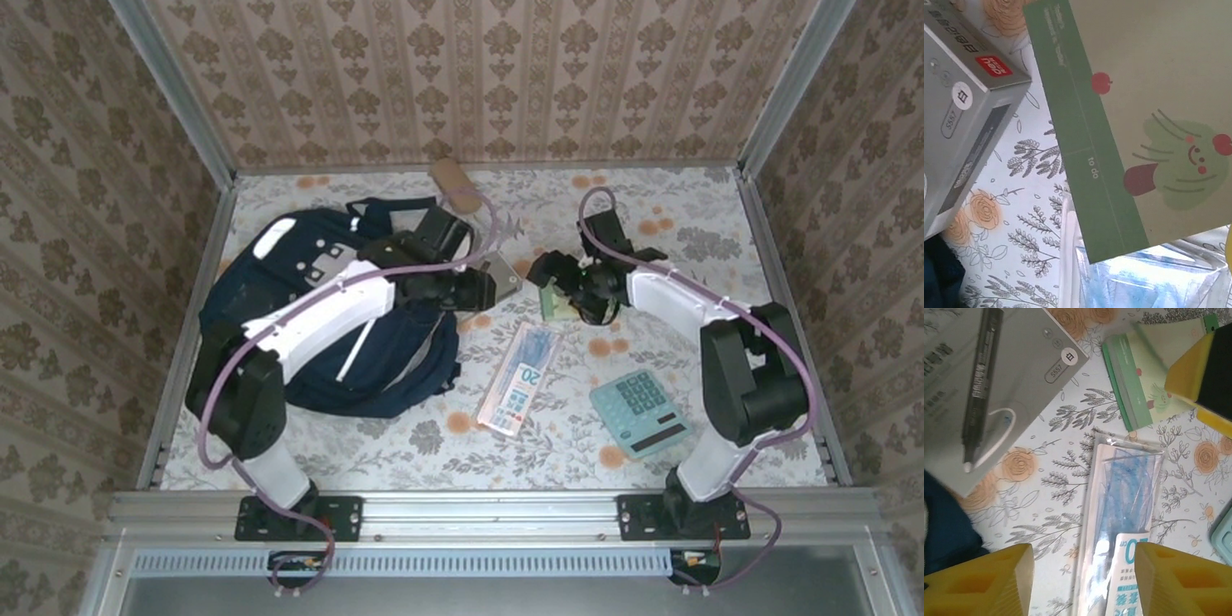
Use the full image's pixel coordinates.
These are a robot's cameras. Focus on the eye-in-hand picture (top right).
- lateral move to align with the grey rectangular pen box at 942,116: 6.7 cm left
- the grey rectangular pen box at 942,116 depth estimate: 17.1 cm
